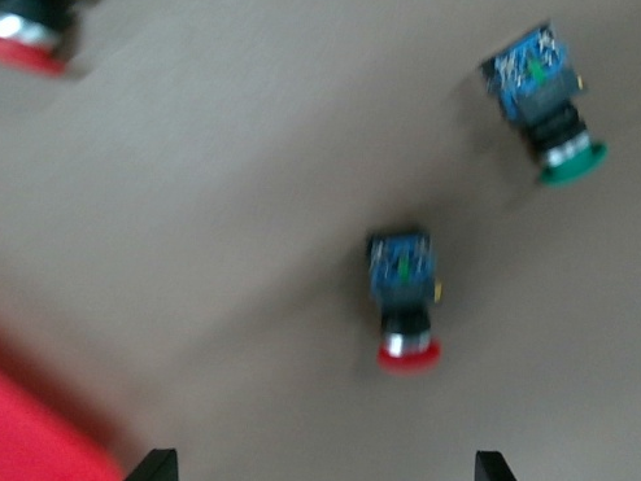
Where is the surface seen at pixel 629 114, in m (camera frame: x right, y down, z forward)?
(0.182, -0.074, 0.285)

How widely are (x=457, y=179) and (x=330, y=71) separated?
0.306 feet

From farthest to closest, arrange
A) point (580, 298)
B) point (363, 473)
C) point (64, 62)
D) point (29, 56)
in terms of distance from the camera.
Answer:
point (363, 473), point (580, 298), point (64, 62), point (29, 56)

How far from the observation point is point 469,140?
285 mm

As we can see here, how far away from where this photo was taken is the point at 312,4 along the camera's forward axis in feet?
0.865

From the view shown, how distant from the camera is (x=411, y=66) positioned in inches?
10.76

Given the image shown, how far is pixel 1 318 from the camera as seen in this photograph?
291mm

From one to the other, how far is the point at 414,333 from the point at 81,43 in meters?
0.227

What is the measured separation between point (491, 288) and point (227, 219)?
16.5 cm

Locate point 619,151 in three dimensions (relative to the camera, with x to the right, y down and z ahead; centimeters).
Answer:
(17.9, -5.4, 29.0)

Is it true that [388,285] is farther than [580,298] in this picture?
No

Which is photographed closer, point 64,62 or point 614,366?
point 64,62

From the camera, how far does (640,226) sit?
30.2 centimetres

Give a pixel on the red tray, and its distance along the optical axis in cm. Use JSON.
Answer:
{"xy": [5, 473], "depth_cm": 31.3}

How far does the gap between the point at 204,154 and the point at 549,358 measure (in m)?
0.252

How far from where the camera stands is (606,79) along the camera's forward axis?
280mm

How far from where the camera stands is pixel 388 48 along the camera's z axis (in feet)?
0.888

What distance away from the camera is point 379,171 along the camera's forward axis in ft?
0.938
